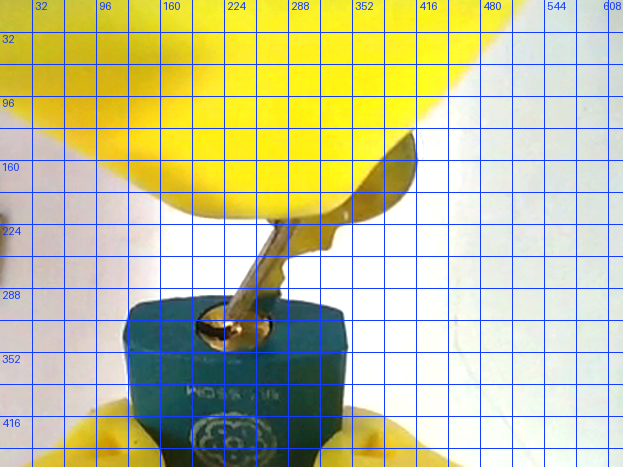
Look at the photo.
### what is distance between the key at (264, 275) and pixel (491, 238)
Looks like 0.107 m.

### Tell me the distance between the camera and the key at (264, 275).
I'd say 0.076 m.

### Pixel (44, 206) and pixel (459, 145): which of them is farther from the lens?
Pixel (44, 206) sits farther back.

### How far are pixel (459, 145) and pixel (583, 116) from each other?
Roughly 0.027 m.

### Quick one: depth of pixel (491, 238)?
0.172 m.

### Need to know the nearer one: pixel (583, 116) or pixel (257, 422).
Pixel (257, 422) is in front.

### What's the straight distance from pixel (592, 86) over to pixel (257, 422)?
About 0.120 m apart.

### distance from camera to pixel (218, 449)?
It's 0.081 m away.

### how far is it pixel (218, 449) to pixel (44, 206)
Roughly 0.162 m.

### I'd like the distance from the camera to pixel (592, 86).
Depth: 0.163 m.

